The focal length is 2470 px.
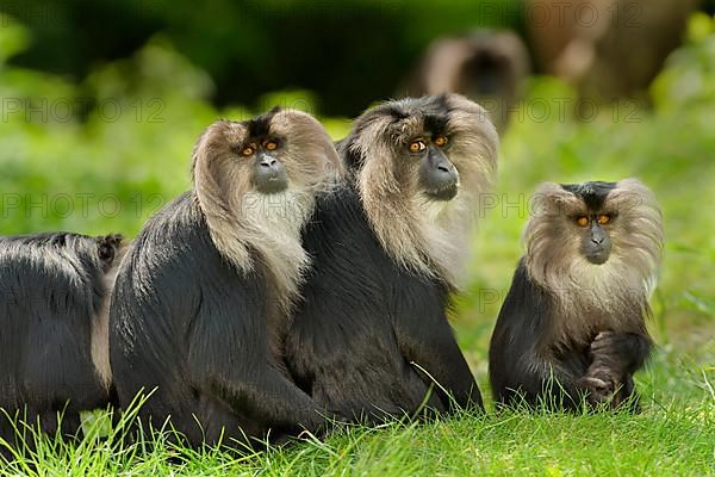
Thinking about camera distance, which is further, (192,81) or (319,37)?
(319,37)

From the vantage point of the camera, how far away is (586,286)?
949 centimetres

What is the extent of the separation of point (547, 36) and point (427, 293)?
2026 cm

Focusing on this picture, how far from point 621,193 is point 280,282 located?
1.68m

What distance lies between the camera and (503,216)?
58.3 ft

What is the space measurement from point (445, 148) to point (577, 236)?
0.67 m

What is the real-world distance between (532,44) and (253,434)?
28023 mm

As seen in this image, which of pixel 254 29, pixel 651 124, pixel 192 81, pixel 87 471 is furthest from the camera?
pixel 254 29

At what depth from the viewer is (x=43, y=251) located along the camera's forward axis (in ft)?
28.8

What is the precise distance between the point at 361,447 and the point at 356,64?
27614 millimetres

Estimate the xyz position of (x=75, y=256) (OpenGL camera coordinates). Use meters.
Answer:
(-1.01, -0.07, -8.87)

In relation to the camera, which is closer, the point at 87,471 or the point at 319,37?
the point at 87,471

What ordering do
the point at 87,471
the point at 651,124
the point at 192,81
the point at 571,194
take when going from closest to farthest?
the point at 87,471 < the point at 571,194 < the point at 651,124 < the point at 192,81

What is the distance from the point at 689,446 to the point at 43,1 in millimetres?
23874

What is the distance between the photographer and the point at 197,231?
330 inches

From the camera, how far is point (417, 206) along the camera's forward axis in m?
8.98

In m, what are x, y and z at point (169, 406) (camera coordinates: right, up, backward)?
(-0.64, -0.57, -8.39)

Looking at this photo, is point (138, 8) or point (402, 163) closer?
point (402, 163)

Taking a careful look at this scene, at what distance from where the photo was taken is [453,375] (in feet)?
29.6

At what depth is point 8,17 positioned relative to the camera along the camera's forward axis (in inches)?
1183

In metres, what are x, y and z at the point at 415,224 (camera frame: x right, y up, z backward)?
(0.21, 0.05, -8.93)

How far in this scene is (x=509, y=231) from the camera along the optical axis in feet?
56.7

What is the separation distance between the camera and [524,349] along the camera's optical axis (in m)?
9.31
